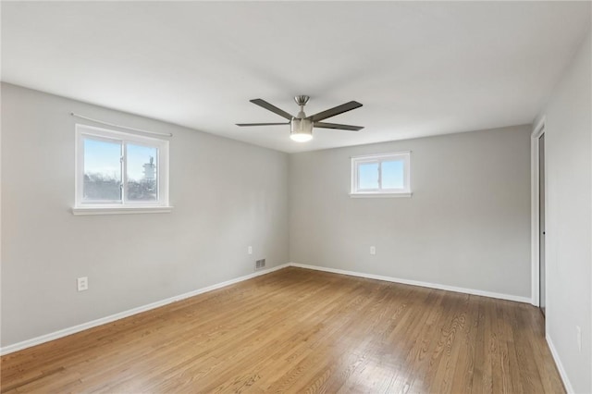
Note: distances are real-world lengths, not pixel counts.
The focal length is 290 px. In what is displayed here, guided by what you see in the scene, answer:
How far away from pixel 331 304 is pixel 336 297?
0.30 m

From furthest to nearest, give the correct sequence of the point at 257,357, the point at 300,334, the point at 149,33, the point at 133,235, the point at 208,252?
the point at 208,252 → the point at 133,235 → the point at 300,334 → the point at 257,357 → the point at 149,33

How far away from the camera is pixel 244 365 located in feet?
7.39

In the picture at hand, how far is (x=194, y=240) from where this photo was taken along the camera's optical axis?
398 cm

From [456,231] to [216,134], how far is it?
3744 mm

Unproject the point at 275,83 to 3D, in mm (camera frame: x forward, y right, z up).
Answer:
(2428, -175, 952)

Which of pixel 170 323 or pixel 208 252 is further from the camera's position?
pixel 208 252

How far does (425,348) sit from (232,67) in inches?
111

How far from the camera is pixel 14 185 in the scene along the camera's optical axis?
96.9 inches

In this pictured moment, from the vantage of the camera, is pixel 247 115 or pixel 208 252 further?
pixel 208 252

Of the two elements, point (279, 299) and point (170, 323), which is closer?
point (170, 323)

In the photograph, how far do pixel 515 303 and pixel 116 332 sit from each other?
15.0ft

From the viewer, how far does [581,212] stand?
5.64 ft

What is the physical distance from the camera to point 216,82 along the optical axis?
2418 millimetres

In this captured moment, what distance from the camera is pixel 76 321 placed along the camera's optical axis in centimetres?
282

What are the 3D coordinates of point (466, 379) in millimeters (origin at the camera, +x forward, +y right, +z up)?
(2070, 1223, -1309)

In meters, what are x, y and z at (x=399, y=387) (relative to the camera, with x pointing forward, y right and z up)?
(1.99, 0.71, -1.31)

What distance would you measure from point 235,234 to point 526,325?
379 centimetres

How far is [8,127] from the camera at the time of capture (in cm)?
243

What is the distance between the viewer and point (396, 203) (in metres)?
4.62

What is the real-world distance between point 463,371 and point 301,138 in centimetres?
228

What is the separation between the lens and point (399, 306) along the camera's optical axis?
352cm

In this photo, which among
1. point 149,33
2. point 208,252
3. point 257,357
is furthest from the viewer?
point 208,252
